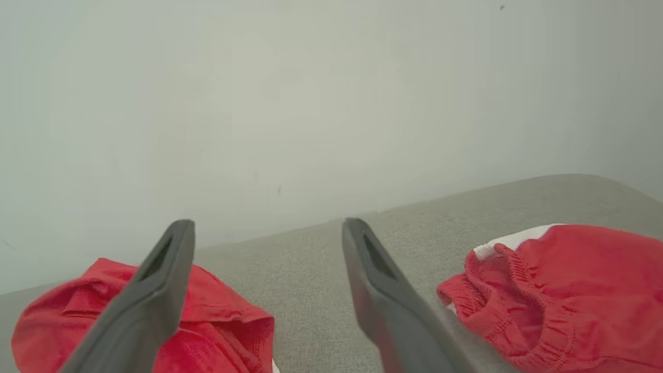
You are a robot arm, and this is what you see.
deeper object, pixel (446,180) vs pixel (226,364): Pixel (446,180).
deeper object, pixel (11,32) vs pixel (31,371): Pixel (11,32).
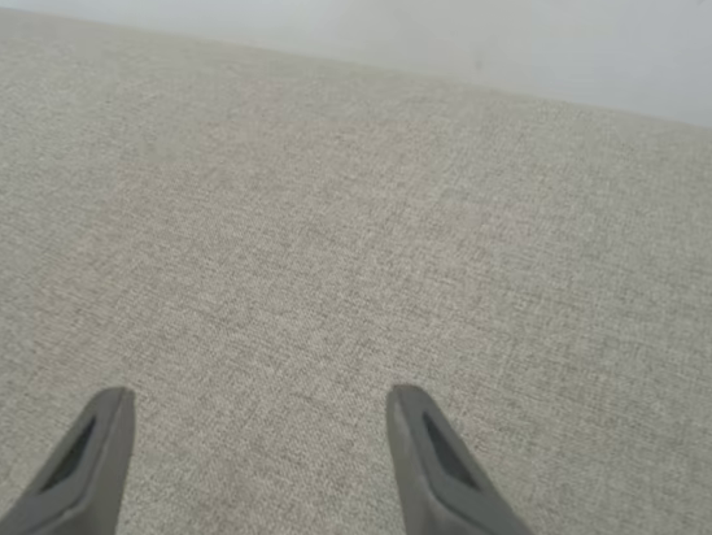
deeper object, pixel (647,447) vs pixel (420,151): Pixel (420,151).
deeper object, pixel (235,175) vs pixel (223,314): Pixel (235,175).
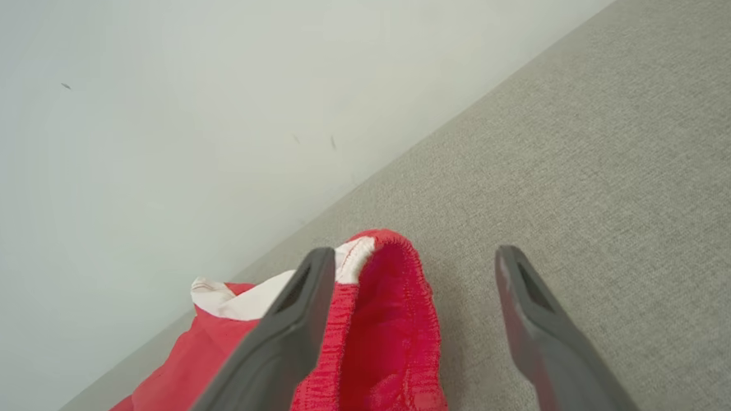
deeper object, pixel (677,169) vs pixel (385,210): Pixel (385,210).
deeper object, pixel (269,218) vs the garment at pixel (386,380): Pixel (269,218).
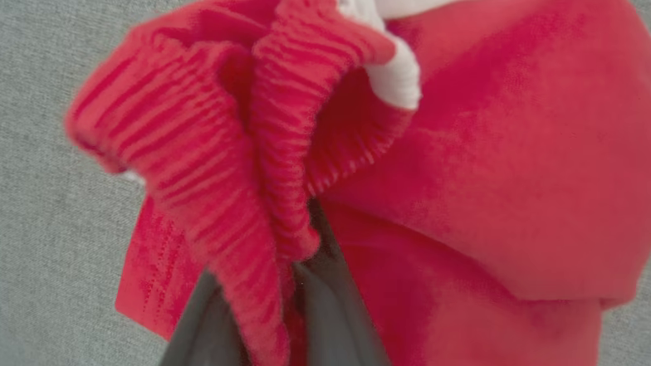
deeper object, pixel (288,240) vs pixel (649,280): Pixel (649,280).
